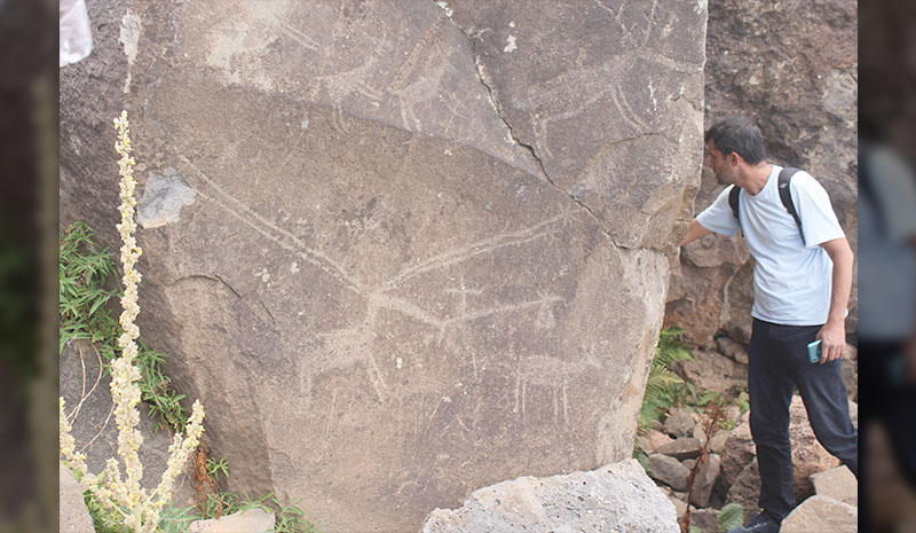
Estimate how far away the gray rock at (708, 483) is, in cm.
373.4
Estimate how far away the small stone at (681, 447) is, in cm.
395.5
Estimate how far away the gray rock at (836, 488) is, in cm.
336.7
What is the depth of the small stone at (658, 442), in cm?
412.1
